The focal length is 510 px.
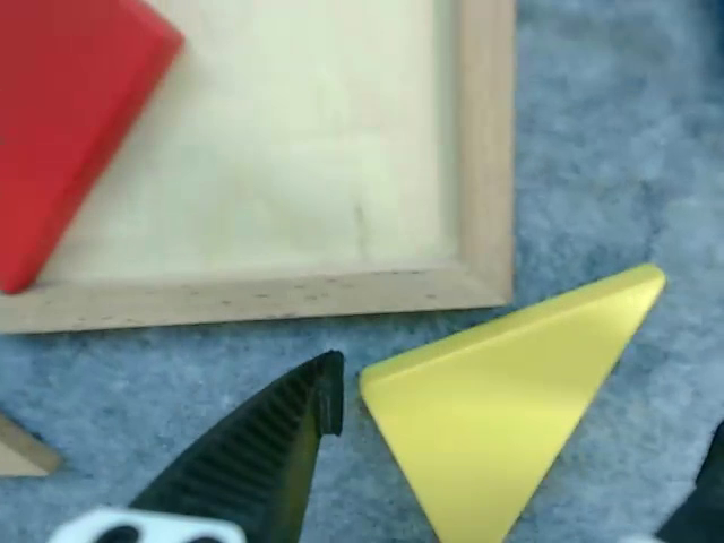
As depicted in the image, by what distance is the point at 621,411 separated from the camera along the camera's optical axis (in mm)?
120

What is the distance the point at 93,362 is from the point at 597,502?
131 mm

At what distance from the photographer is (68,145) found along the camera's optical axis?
0.325 feet

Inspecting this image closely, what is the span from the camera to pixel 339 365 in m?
0.114

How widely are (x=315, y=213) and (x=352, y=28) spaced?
0.036 meters

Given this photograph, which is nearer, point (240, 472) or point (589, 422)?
point (240, 472)

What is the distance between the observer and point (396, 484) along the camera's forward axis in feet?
0.437

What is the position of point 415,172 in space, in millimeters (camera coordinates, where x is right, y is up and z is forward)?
(8, 20, 102)

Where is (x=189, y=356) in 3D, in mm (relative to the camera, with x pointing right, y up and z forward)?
(-45, -21, 124)

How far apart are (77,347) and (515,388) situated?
103mm

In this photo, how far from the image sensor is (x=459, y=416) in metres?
0.107

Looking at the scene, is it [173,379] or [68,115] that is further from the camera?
[173,379]

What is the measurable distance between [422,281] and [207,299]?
0.046m

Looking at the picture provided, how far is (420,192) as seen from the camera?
4.05 inches

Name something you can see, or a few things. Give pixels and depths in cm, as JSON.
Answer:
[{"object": "yellow triangle", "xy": [509, 396], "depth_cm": 10.4}]

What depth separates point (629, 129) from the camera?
0.321 ft

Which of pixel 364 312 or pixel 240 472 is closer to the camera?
pixel 240 472

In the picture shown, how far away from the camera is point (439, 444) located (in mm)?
110
